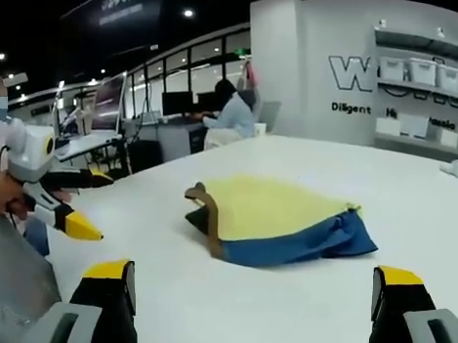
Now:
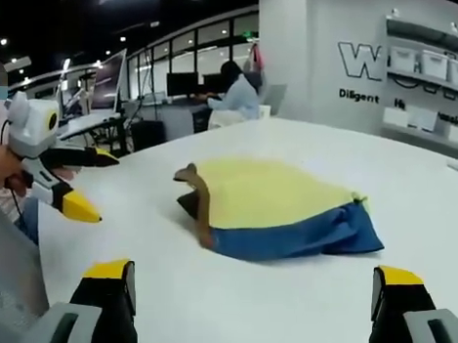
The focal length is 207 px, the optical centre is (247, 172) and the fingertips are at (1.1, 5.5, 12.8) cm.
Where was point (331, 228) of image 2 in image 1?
[329, 234]
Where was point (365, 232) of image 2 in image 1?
[360, 236]
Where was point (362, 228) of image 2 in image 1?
[357, 233]
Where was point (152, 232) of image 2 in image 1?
[164, 246]
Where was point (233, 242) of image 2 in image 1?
[240, 252]
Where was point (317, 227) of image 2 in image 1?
[316, 234]
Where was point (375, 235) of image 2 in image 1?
[369, 238]
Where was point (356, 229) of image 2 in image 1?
[352, 234]
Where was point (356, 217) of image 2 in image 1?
[351, 224]
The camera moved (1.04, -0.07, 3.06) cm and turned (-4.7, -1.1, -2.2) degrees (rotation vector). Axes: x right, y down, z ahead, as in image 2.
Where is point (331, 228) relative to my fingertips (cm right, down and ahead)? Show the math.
In image 1: (329, 234)
Lens distortion: too large to triangulate
Depth ~ 25.1 cm
Right of the camera ~ 11.1 cm
Down from the camera ~ 7.3 cm
Offset = (right, down, depth) - fingertips = (11.1, 7.3, 25.1) - (1.1, 5.5, 12.8) = (10.0, 1.8, 12.3) cm
Between the fingers? no
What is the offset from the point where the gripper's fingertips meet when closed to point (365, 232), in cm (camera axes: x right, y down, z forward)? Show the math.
In image 1: (360, 236)
Lens distortion: too large to triangulate
Depth ~ 25.6 cm
Right of the camera ~ 17.1 cm
Down from the camera ~ 8.6 cm
Offset = (right, down, depth) - fingertips = (17.1, 8.6, 25.6) - (1.1, 5.5, 12.8) = (16.0, 3.1, 12.8) cm
Between the fingers? no
